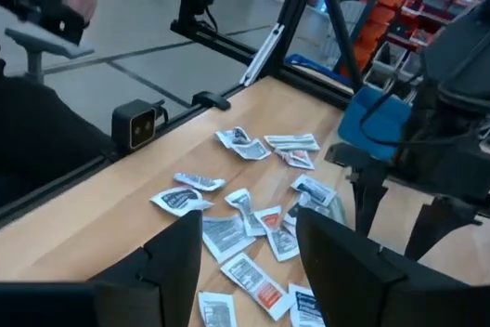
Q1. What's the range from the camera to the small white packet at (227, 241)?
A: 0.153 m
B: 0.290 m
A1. B

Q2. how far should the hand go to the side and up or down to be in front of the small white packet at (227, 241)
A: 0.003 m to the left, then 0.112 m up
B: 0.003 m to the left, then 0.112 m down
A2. B

